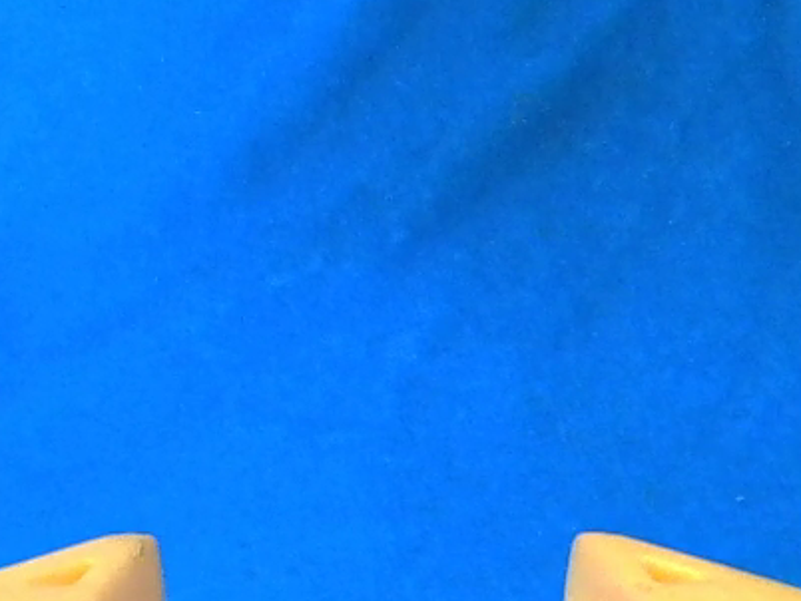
1. Please give the horizontal and the vertical move that line up the jaws with the plain blue cloth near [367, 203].
right: 0.001 m, up: 0.015 m
2. Along the approach axis only, how far from the fingertips to the plain blue cloth?
1: 0.085 m
2: 0.901 m
3: 0.187 m
4: 0.411 m
1
